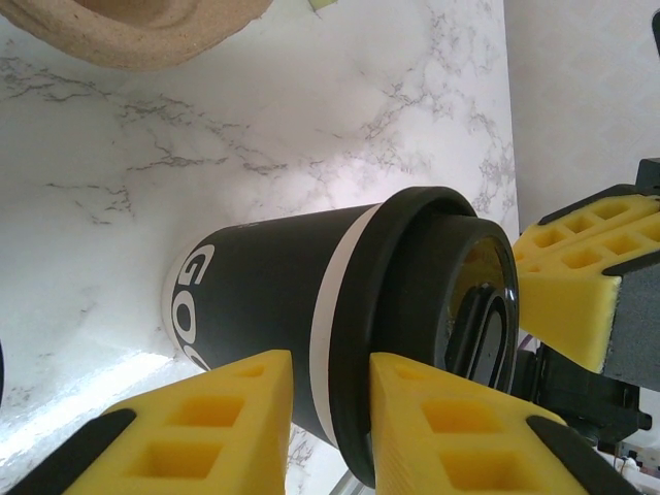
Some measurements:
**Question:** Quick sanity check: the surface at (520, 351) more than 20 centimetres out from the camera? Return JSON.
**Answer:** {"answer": true}

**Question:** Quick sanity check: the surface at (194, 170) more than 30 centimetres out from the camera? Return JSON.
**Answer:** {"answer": false}

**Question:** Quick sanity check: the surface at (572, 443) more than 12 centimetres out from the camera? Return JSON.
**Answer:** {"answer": false}

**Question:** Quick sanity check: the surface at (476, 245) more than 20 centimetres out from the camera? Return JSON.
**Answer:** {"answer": false}

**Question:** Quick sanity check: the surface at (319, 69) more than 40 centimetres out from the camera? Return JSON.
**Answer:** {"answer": false}

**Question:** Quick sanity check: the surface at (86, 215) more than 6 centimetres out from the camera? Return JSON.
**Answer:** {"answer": true}

